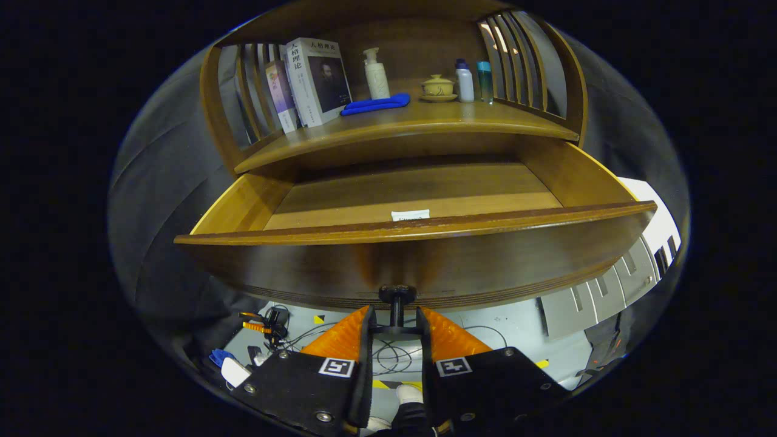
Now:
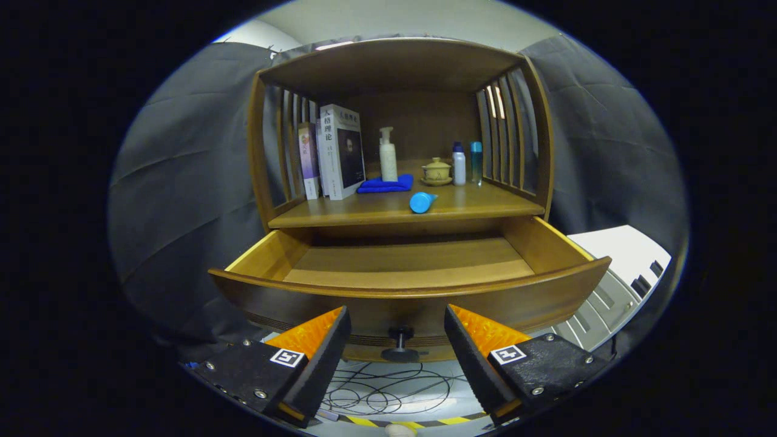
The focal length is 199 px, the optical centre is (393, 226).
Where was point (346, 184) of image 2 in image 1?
[325, 108]
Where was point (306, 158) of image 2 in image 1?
[277, 92]
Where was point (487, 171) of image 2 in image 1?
[499, 92]
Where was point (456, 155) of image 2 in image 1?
[460, 72]
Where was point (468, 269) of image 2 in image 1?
[485, 199]
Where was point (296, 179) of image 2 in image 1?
[269, 117]
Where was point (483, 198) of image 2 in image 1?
[497, 115]
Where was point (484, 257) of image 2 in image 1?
[503, 184]
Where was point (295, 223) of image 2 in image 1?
[269, 158]
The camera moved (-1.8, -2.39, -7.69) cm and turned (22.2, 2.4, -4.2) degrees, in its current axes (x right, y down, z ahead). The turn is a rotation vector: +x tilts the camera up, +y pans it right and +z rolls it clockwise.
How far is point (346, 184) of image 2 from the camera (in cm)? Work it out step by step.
In image 1: (325, 108)
Lens distortion: too large to triangulate
Depth by eye ≈ 46.1 cm
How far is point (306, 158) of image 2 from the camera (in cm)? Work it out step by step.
In image 1: (277, 92)
Lens distortion: too large to triangulate
Depth by eye ≈ 44.3 cm
